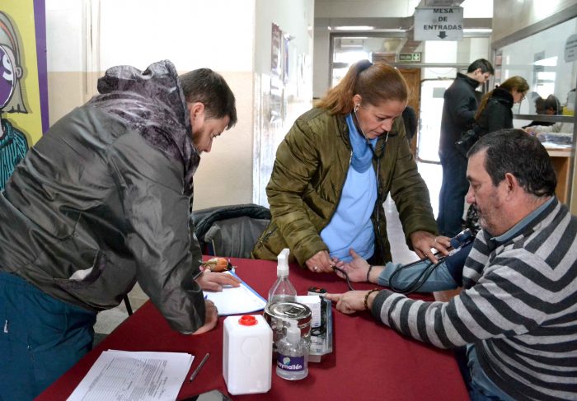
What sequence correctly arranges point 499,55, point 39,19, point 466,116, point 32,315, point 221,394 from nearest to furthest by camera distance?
point 221,394
point 32,315
point 39,19
point 466,116
point 499,55

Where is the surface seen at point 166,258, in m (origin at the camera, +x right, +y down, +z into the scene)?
(-0.25, 0.12, 1.10)

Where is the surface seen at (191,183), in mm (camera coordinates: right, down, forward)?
(-246, -44, 1392)

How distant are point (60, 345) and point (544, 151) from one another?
48.1 inches

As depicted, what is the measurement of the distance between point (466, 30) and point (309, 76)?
3.77m

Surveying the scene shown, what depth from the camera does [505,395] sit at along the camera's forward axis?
135 centimetres

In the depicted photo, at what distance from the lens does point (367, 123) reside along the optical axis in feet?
6.13

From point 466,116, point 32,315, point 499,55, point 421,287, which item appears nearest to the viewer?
point 32,315

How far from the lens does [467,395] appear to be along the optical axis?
3.63 feet

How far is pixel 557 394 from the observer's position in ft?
4.12

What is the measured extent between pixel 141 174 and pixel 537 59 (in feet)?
17.5

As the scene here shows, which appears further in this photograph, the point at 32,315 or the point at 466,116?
the point at 466,116

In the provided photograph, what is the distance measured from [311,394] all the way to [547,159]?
2.46 feet

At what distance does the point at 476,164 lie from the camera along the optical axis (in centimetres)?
134

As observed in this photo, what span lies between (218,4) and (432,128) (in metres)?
10.0

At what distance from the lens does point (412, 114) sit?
5758 mm

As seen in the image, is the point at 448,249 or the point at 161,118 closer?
the point at 161,118

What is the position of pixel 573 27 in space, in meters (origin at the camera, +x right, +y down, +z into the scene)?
(2.33, -1.41, 4.47)

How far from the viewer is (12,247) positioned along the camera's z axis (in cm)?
126

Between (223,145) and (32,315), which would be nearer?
(32,315)

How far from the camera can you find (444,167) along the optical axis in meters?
5.02

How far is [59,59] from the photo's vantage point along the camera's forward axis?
3.00 m

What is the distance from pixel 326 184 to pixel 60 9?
197cm
